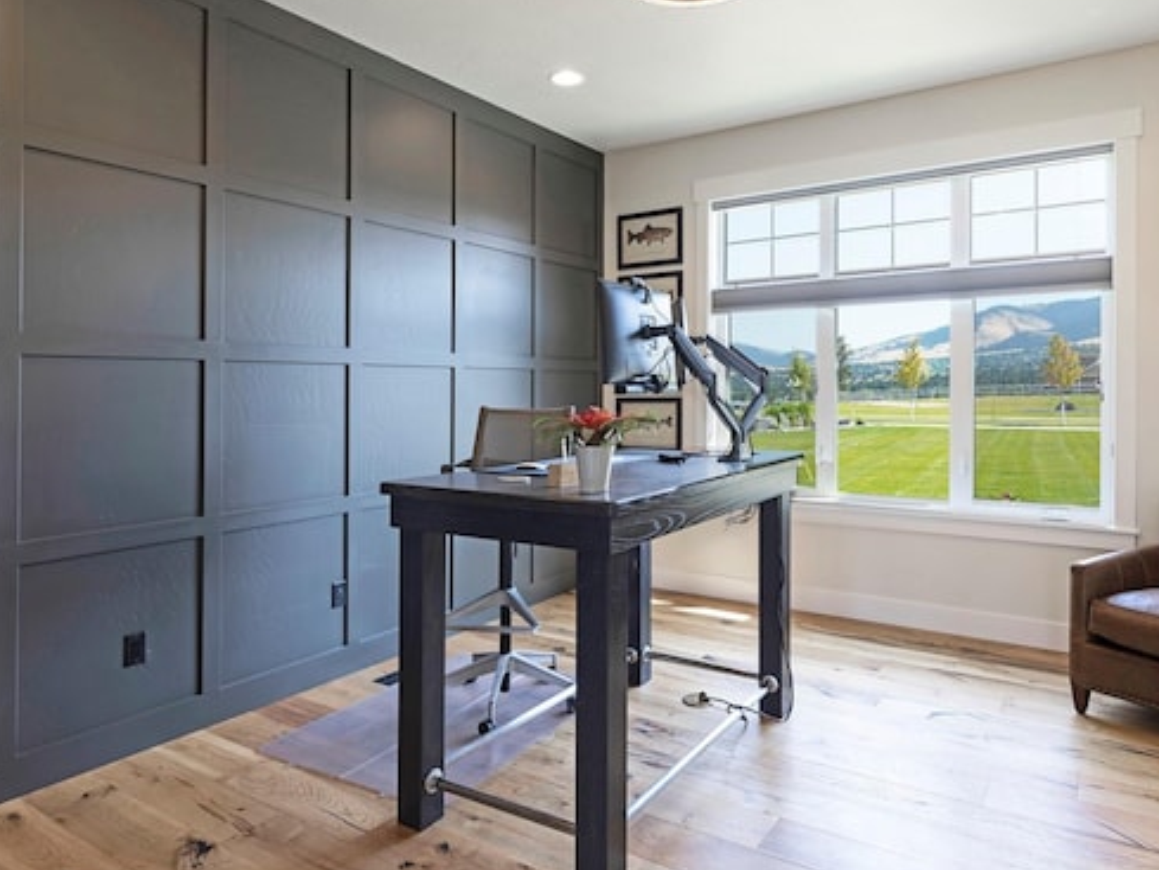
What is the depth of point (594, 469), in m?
2.105
